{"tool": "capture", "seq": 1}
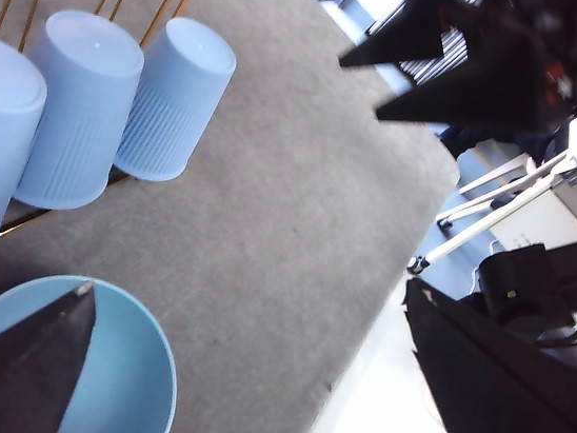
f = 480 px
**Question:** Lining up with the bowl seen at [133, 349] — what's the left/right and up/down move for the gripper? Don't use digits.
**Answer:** seventy-six millimetres left / one hundred thirty-five millimetres down

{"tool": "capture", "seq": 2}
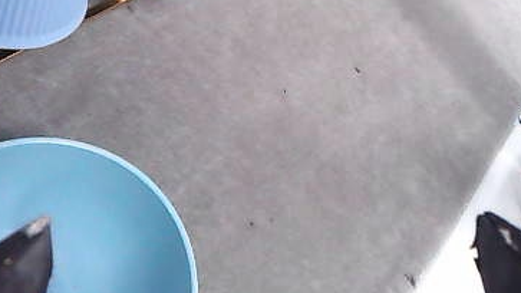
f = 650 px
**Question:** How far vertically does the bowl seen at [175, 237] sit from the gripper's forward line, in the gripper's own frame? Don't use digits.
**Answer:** ninety-six millimetres down

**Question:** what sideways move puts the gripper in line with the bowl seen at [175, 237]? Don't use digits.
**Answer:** forty-one millimetres left

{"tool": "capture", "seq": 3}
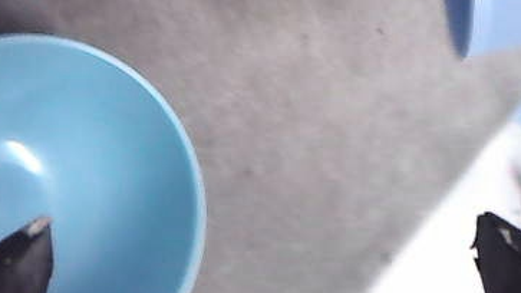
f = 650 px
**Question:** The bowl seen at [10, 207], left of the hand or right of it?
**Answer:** left

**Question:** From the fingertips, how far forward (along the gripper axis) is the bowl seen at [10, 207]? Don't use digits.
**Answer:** one hundred sixteen millimetres

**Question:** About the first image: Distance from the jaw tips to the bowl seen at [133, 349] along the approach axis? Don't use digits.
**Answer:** one hundred forty-two millimetres

